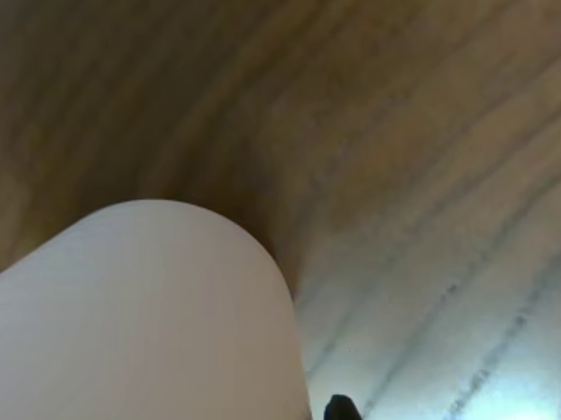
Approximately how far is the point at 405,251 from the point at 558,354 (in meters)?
0.045

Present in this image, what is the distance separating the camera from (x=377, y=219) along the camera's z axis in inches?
4.85

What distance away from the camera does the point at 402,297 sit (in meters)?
0.127

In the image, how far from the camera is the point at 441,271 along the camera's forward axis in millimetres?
124

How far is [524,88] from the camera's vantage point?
0.113 metres

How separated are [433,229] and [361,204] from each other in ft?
0.056

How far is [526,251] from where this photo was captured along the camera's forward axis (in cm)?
12.1

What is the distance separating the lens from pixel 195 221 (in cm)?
11.9

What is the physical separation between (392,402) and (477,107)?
7.3cm

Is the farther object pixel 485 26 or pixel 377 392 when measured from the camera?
pixel 377 392

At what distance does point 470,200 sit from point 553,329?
0.123 feet

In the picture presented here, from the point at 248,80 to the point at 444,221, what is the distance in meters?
0.053

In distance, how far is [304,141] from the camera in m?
0.121

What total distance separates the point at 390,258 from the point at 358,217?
12mm

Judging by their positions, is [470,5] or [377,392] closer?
[470,5]

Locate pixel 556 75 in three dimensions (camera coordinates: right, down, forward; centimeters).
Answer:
(5.7, -2.8, 11.1)

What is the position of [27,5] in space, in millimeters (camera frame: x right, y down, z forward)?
(-54, -43, 122)

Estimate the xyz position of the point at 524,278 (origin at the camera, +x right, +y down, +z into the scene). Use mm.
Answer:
(56, 16, 122)

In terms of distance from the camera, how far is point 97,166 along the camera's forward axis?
5.06 inches

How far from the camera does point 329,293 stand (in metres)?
0.129
